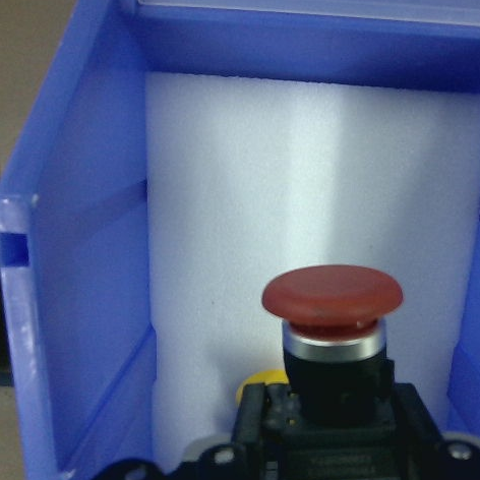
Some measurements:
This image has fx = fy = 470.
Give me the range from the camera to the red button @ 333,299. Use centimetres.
Around 13 cm

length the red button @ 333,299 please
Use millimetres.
Around 42 mm

